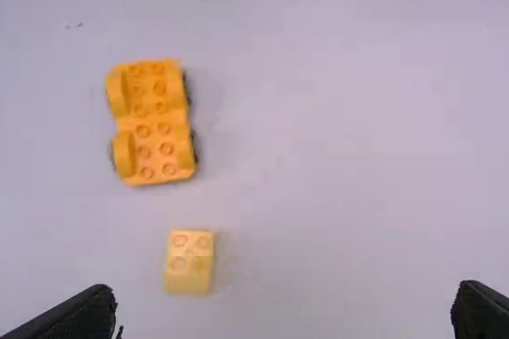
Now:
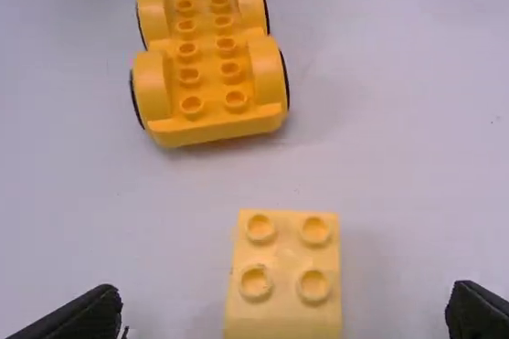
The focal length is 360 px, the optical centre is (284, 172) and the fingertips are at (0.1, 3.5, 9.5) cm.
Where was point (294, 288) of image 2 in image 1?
[192, 263]
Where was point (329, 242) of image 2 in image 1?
[208, 246]
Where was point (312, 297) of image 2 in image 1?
[198, 268]
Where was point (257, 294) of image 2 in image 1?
[177, 267]
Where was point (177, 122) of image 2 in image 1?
[138, 179]
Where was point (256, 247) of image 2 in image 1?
[177, 247]
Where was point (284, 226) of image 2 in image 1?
[190, 239]
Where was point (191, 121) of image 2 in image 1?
[145, 179]
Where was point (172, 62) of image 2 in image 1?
[132, 136]
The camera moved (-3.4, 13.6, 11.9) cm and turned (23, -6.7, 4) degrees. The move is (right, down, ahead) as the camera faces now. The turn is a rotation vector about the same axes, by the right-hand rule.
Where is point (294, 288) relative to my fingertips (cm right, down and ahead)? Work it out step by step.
Same point in image 1: (192, 263)
Lens distortion: small
With the camera's turn undone = (192, 263) rotated by (-23, 6.7, -4) degrees = (235, 447)
Parallax in y = 447 − 288 = 159 px
Pixels from centre = 447 − 172 = 275 px
Depth = (focal length × move down − pixels from centre × move ahead) / parallax = (360 × 13.6 − 275 × 11.9) / 159 = (4896 − 3272.5) / 159 = 1623.5 / 159 = 10.2 cm
Right of the camera = (x − centre x) × depth / focal length = (294 − 284) × 10.2 / 360 = 0.3 cm
Down from the camera = (y − centre y) × depth / focal length = (288 − 172) × 10.2 / 360 = 3.3 cm
From the fingertips = (right, down, depth) − fingertips = (0.3, 3.3, 10.2) − (0.1, 3.5, 9.5) = (0.2, -0.2, 0.7) cm
Would closing now pinch that exact spot? maybe
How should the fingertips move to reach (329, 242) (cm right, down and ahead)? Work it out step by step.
Same point in image 1: (208, 246)
Lens distortion: small
With the camera's turn undone = (208, 246) rotated by (-23, 6.7, -4) degrees = (253, 422)
Parallax in y = 422 − 242 = 180 px
Pixels from centre = 422 − 172 = 250 px
Depth = (focal length × move down − pixels from centre × move ahead) / parallax = (360 × 13.6 − 250 × 11.9) / 180 = (4896 − 2975) / 180 = 1921 / 180 = 10.7 cm
Right of the camera = (x − centre x) × depth / focal length = (329 − 284) × 10.7 / 360 = 1.3 cm
Down from the camera = (y − centre y) × depth / focal length = (242 − 172) × 10.7 / 360 = 2.1 cm
From the fingertips = (right, down, depth) − fingertips = (1.3, 2.1, 10.7) − (0.1, 3.5, 9.5) = (1.2, -1.4, 1.2) cm
Would closing now pinch that exact spot? no
